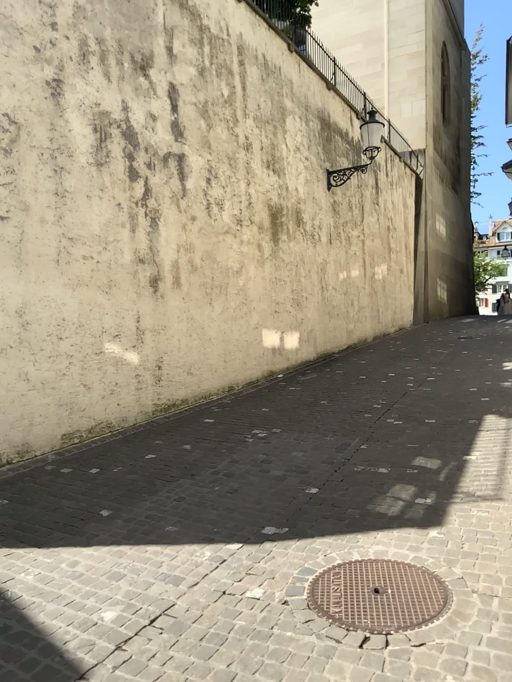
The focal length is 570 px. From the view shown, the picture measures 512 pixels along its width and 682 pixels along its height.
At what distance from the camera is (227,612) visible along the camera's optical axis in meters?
2.81

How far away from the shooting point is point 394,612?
8.98 feet

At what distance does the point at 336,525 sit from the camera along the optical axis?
3840 mm

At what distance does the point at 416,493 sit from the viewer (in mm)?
4223

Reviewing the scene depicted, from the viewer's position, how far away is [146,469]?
193 inches

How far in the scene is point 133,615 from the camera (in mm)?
2805

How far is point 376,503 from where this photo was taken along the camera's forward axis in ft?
13.5

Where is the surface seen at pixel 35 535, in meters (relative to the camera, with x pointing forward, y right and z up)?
(3.67, -1.44, -1.27)

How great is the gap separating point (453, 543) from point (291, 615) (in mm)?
1259

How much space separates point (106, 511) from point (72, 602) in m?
1.19

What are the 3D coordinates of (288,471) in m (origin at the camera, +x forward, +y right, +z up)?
(4.83, 0.26, -1.13)

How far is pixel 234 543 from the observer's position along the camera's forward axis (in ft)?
12.0

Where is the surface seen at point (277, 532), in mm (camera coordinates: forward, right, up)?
(3773, 135, -1288)

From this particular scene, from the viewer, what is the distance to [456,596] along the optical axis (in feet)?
9.36
